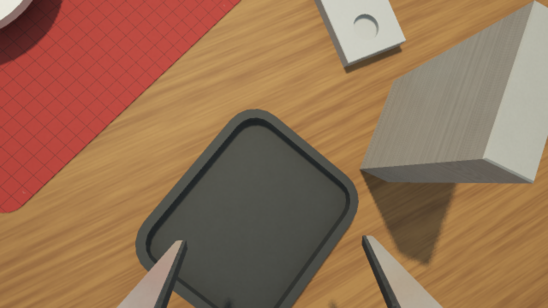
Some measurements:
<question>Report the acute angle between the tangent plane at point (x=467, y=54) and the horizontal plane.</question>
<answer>90 degrees</answer>
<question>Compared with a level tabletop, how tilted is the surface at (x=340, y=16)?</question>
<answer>0 degrees</answer>
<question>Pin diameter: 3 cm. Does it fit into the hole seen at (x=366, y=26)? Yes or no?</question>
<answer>No</answer>
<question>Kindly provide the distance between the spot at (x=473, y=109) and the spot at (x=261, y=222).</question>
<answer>14 cm</answer>
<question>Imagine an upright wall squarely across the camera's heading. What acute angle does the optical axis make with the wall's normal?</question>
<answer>79 degrees</answer>
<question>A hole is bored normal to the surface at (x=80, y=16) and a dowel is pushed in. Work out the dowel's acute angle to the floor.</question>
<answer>90 degrees</answer>
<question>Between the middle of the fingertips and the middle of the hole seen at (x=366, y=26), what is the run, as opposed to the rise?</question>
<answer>16 cm</answer>
